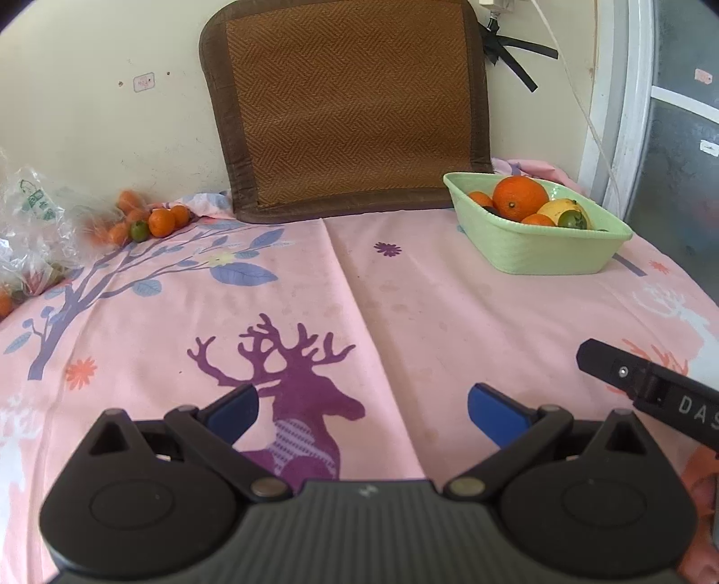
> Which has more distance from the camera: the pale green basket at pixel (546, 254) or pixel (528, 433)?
the pale green basket at pixel (546, 254)
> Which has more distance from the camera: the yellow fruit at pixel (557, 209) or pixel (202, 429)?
the yellow fruit at pixel (557, 209)
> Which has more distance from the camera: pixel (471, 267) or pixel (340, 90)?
pixel (340, 90)
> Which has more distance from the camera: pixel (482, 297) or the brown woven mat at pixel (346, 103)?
the brown woven mat at pixel (346, 103)
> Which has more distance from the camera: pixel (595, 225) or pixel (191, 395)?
pixel (595, 225)
